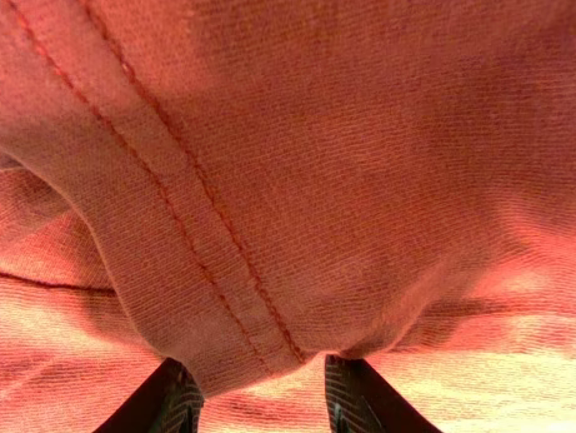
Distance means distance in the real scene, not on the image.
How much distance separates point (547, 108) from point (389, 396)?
5.4cm

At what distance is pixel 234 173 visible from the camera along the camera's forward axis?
0.067m

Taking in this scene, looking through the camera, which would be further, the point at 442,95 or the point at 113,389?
the point at 113,389

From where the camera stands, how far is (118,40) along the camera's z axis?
5.2cm

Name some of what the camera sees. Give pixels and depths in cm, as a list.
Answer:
- shirt (300, 144): 6.7 cm

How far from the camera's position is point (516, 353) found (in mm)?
100

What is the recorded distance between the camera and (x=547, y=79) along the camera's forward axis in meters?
0.067

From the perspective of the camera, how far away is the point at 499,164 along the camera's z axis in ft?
0.241

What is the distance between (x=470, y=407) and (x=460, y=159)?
71mm

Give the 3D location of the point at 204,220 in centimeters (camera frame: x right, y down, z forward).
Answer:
(-1.5, 0.1, 7.0)

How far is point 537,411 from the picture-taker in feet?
0.367

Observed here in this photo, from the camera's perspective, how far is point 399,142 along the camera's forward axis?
7.0 centimetres

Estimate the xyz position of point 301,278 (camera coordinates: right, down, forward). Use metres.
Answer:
(0.002, 0.012, 0.077)

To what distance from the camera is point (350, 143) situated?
68 millimetres

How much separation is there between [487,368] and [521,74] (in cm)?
7.1

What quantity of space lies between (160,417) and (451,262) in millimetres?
59

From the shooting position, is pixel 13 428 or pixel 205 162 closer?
pixel 205 162
